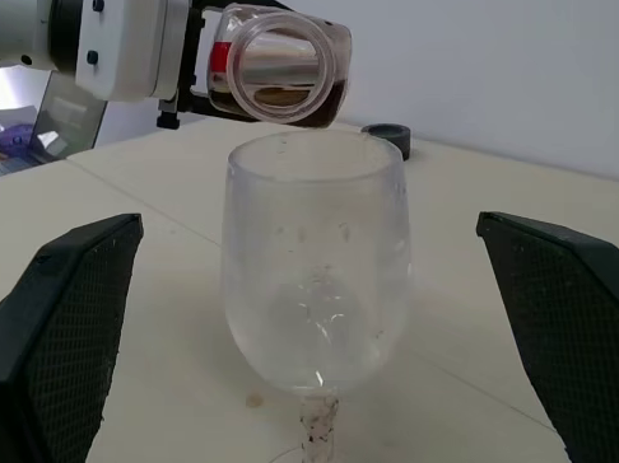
**How wide do my fingers need to spread to hold the drink?**
About 5.3 cm across.

**Distance of the bottle relative to the drink?**
Around 1.7 cm.

